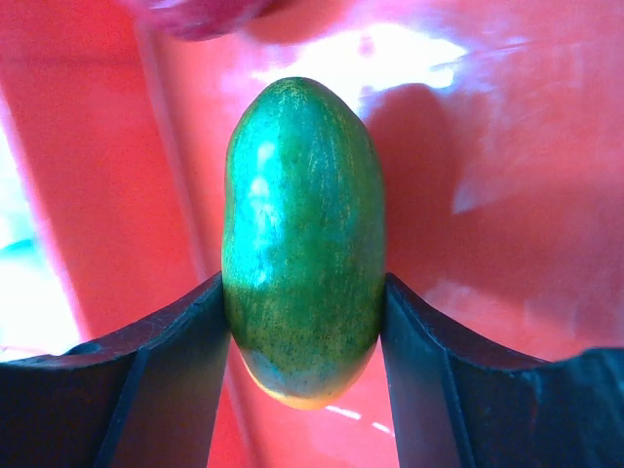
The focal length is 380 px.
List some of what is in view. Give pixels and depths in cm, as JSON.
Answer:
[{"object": "orange-green mango", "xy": [303, 244], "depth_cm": 10.2}]

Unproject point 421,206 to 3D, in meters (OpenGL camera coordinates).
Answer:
(0.041, 0.010, -0.153)

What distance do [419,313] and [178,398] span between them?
61 mm

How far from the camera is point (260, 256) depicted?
0.105 m

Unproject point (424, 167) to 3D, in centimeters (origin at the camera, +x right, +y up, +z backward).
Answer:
(4.0, 2.5, -14.7)

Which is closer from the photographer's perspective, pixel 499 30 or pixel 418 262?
pixel 499 30

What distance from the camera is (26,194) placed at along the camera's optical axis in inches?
6.77

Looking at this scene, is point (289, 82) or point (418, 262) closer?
point (289, 82)

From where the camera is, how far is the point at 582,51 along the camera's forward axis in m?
0.110

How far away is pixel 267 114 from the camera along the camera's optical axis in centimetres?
10.4

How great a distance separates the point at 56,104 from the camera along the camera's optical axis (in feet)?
0.567

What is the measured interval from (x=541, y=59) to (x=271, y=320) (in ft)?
0.370

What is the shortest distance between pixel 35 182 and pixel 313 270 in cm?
14.5

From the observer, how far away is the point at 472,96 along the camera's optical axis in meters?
0.130

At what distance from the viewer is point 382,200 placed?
0.118 m

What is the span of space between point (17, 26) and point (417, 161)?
0.175 m

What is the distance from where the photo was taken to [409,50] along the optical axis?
13.5cm

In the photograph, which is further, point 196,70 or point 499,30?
point 196,70
